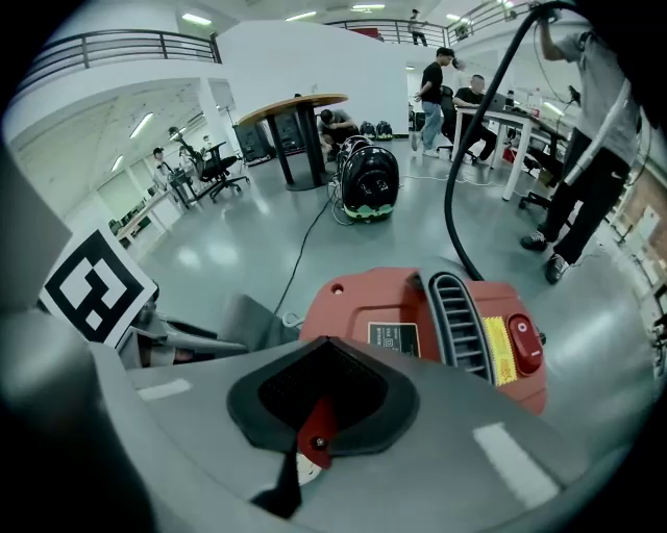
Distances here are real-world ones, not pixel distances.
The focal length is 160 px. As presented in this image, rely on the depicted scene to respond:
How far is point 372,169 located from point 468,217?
704 millimetres

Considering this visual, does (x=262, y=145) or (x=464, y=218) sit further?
(x=262, y=145)

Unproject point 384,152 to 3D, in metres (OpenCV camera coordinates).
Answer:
(0.225, -0.478, 0.590)

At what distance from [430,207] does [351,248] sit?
62.1 cm

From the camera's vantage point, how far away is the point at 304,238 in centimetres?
87.5

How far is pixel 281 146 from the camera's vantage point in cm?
124.5

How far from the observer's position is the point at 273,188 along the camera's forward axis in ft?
5.029

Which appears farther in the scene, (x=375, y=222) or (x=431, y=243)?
(x=375, y=222)

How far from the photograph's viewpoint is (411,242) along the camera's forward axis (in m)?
0.727

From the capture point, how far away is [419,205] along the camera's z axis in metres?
0.920

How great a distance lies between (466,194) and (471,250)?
0.688 m

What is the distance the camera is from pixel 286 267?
75.7cm

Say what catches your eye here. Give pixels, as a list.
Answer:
- black ribbed handle (456,319)
- red vacuum cleaner (375,298)
- red switch (523,341)

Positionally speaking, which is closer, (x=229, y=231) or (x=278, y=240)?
(x=278, y=240)

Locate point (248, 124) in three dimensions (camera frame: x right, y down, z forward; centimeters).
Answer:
(-168.6, -275.9, 232.5)

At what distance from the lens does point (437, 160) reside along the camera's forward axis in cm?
152.1

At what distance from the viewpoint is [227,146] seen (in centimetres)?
267.2

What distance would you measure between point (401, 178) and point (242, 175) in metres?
2.758
